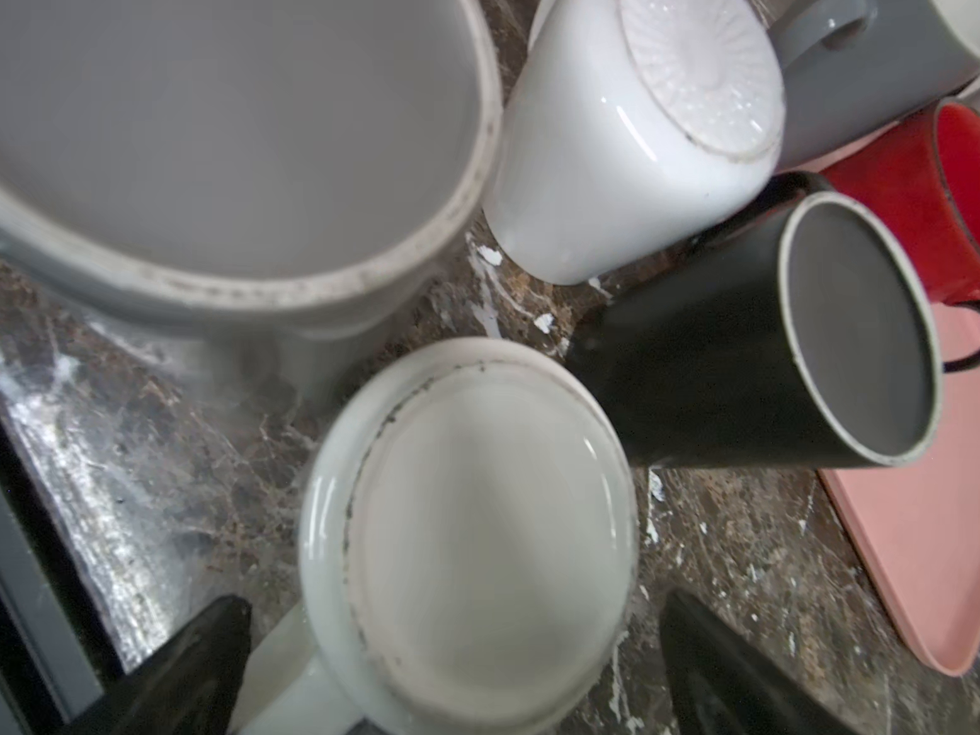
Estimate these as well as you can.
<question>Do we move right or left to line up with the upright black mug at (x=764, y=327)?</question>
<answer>right</answer>
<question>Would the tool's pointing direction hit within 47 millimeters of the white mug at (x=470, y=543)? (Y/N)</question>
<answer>Y</answer>
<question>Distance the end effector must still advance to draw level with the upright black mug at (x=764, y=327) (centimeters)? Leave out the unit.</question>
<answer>4.7</answer>
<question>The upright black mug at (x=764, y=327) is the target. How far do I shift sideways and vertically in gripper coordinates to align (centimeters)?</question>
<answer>right 8.5 and up 4.7</answer>
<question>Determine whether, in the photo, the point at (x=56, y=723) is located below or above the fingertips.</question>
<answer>below</answer>
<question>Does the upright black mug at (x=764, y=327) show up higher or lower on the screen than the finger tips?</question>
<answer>higher</answer>
